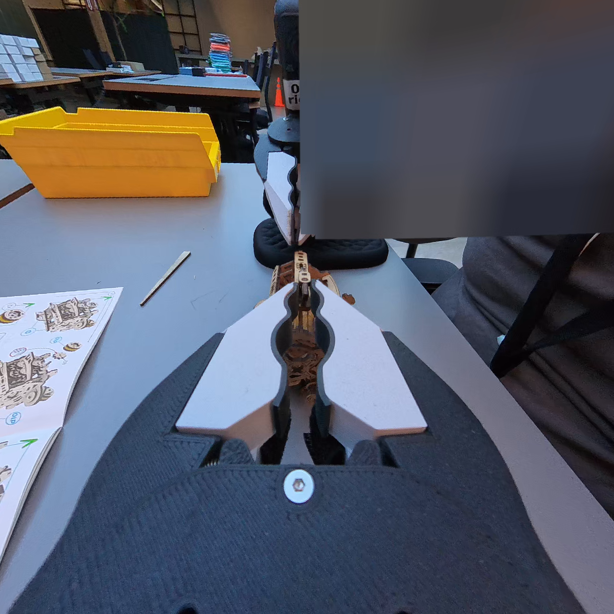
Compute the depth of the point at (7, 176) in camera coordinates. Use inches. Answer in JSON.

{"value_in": 19.3}

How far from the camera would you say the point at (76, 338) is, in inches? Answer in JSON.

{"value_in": 8.8}

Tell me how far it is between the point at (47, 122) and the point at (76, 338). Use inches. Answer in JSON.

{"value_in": 20.0}

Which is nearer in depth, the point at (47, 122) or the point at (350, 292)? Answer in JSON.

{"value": "point at (350, 292)"}

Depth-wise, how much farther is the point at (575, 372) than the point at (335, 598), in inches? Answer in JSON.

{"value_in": 6.8}

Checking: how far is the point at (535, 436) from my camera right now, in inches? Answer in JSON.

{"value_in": 7.4}

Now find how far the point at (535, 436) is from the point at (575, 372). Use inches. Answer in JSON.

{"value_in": 2.8}

